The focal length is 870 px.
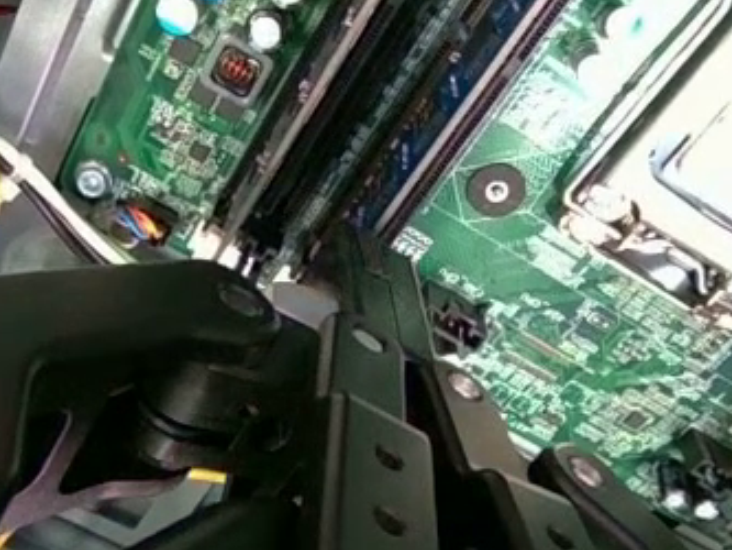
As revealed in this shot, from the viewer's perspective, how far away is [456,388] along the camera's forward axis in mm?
132

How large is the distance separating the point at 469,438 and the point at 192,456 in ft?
0.123

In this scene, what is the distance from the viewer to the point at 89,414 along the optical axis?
10.2 centimetres

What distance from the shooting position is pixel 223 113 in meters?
0.176

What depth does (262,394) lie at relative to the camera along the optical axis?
11.6 cm

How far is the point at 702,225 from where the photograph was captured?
0.182 meters

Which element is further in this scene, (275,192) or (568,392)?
(568,392)

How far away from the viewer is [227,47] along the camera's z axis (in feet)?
0.539

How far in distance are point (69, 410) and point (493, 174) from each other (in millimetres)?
110

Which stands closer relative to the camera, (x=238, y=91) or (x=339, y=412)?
(x=339, y=412)

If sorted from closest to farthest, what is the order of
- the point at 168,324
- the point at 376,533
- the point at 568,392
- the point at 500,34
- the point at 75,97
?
the point at 376,533 < the point at 168,324 < the point at 500,34 < the point at 75,97 < the point at 568,392

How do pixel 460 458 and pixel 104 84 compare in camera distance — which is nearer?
pixel 460 458

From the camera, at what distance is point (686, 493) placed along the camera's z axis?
21.2cm

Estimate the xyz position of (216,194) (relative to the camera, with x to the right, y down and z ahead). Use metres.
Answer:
(-0.032, -0.017, 0.187)

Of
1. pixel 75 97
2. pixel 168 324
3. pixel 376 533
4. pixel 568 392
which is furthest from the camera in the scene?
pixel 568 392

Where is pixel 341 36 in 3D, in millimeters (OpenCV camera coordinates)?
(-4, -40, 151)

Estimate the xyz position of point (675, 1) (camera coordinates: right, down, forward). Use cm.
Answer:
(5.6, -4.9, 16.5)

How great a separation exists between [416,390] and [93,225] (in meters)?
0.091

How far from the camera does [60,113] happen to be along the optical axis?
18.6cm

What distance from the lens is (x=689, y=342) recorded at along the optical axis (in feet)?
0.664

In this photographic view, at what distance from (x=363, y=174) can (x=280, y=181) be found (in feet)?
0.058

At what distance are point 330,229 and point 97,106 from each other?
0.180ft
